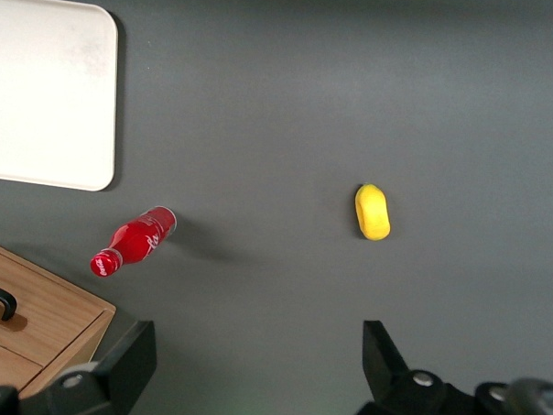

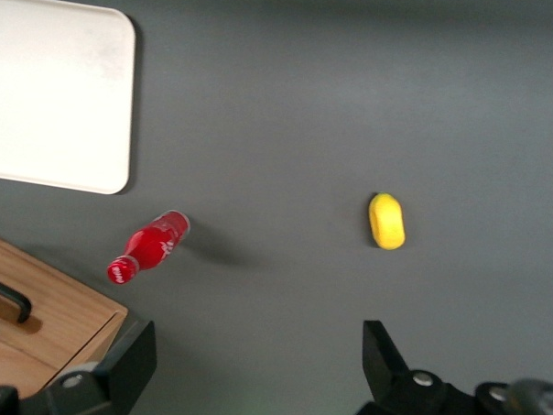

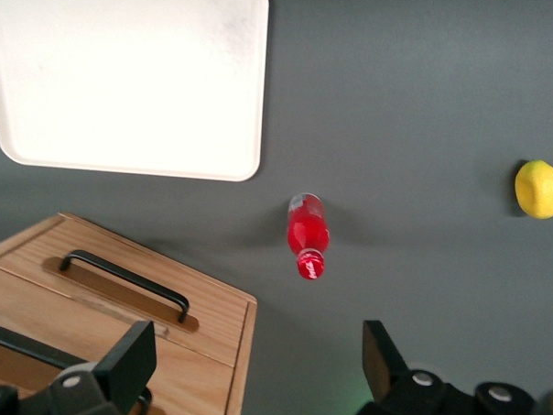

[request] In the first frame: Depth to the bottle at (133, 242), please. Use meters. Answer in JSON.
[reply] {"result_m": 0.435}
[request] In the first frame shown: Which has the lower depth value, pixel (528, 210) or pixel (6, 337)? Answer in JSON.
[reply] {"result": "pixel (6, 337)"}
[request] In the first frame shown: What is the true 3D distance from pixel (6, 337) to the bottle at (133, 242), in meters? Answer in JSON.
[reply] {"result_m": 0.203}
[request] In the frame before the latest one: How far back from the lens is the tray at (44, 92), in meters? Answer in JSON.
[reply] {"result_m": 0.521}
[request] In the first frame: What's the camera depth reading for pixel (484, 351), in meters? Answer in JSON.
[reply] {"result_m": 0.607}
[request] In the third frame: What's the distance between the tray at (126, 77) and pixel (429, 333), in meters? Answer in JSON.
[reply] {"result_m": 0.626}
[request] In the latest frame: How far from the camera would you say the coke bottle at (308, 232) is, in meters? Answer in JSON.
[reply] {"result_m": 0.411}
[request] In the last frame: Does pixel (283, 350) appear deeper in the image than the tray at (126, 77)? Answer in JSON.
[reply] {"result": true}
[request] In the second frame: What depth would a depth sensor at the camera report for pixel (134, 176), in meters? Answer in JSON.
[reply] {"result_m": 0.547}
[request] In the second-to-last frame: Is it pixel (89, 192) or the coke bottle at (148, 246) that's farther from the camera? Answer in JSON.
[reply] {"result": "pixel (89, 192)"}
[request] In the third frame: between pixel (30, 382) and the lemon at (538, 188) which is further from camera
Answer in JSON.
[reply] {"result": "lemon at (538, 188)"}
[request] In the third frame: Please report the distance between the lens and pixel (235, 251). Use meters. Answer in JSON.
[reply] {"result_m": 0.562}
